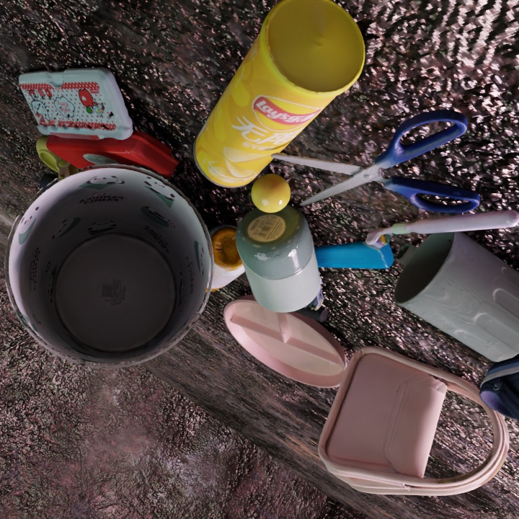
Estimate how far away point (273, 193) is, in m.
0.662
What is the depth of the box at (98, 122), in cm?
78.7
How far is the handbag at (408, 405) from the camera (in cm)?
90.5
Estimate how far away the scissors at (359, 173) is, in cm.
51.4
